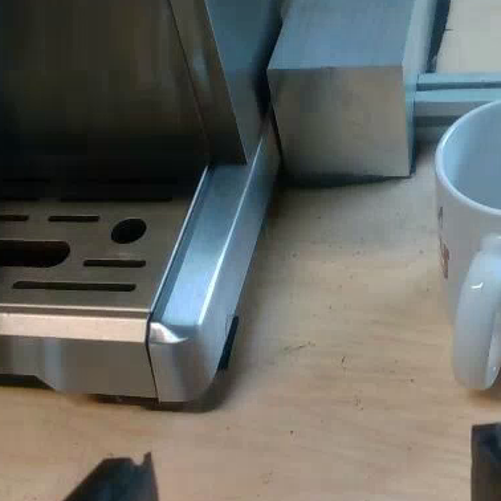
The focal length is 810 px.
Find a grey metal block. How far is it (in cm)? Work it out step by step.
Pixel: (350, 52)
Endpoints: (269, 83), (415, 83)
Span in the image = 415 - 269 = 146 px
Physical span: about 8.4 cm
Distance = focal length * physical span / span in the image = 810 * 8.4 / 146 = 46.6 cm
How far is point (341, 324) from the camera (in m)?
0.43
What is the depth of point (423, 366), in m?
0.40
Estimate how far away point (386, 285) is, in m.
0.44
